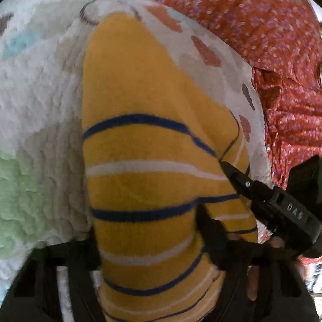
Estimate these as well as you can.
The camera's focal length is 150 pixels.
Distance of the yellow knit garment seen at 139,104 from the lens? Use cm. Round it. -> about 8 cm
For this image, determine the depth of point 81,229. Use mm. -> about 102 mm
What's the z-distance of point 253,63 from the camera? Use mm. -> about 393 mm
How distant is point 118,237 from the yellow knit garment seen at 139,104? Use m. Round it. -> about 0.07 m
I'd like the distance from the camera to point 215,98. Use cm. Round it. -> about 24 cm
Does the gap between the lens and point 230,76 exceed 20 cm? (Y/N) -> Y
